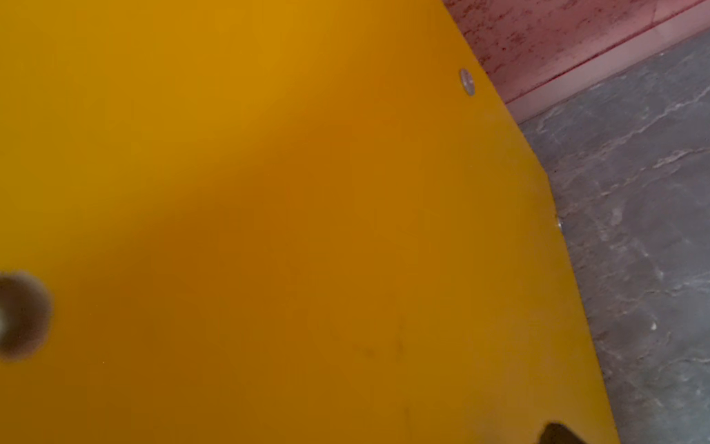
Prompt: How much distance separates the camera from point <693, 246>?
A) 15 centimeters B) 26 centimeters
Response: B

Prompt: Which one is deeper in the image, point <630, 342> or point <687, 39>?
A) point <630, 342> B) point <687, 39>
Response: B

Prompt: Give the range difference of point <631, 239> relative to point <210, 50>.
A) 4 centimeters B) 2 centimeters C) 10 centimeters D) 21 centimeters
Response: D

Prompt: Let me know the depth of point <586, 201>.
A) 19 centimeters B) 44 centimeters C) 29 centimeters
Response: C

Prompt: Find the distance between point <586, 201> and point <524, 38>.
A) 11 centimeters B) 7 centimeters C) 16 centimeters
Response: A

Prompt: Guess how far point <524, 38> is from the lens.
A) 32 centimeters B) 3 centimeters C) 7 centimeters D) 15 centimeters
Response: A

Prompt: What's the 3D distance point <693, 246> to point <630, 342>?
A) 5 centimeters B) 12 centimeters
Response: A

